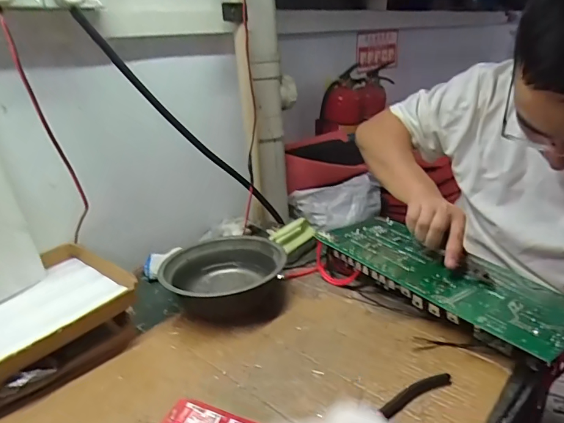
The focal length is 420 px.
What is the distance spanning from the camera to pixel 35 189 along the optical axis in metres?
0.65

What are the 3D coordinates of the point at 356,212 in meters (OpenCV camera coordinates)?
(0.230, 0.003, 1.301)

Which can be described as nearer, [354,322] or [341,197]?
[354,322]

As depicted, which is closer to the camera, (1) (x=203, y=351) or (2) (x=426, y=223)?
(1) (x=203, y=351)

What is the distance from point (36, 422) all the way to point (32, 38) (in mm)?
494

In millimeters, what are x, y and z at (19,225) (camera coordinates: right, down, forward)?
(-384, 20, 616)

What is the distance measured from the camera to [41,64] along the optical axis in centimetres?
61.1

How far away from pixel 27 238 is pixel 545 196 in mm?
797

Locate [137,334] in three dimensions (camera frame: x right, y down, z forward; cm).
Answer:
(-20.2, 17.1, 58.6)

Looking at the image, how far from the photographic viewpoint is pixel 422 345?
0.52 meters

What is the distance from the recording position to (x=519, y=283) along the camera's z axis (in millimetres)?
592

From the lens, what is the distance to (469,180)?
74.6cm

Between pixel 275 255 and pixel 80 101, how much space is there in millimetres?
386

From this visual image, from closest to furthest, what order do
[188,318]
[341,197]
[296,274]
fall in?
[188,318] < [296,274] < [341,197]

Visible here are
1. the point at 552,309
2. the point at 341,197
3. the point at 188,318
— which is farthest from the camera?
the point at 341,197

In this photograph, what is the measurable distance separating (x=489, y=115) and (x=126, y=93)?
58.6 cm

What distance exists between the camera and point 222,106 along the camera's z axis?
2.786 feet

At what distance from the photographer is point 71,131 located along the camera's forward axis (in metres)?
0.67

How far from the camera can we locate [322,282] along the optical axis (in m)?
0.68

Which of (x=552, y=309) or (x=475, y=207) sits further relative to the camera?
(x=475, y=207)

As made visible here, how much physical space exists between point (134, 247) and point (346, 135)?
0.86 m

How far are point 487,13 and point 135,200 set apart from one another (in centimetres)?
204.0

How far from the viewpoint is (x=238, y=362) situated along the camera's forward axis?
52.4 centimetres
